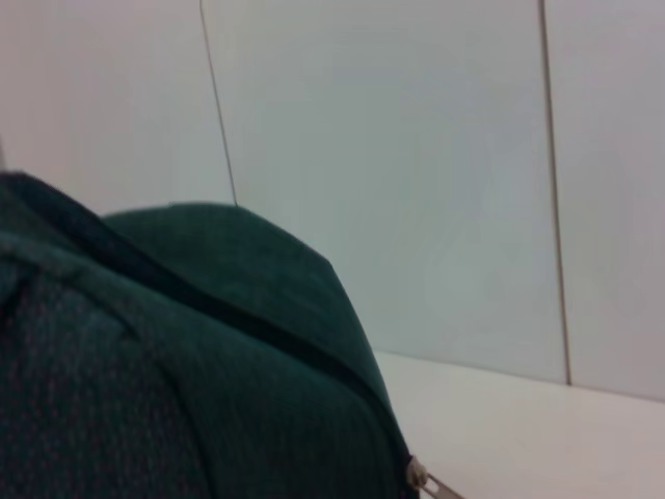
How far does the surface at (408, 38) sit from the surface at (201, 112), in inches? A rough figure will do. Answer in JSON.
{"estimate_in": 12}
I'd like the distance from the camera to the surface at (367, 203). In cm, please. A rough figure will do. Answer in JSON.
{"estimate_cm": 54}
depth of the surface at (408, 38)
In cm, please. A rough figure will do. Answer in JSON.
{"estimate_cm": 48}
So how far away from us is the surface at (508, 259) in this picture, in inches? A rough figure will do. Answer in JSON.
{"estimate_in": 18}
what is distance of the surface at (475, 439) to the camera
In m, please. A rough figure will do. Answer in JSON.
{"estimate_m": 0.42}
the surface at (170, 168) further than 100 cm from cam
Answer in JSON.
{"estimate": false}
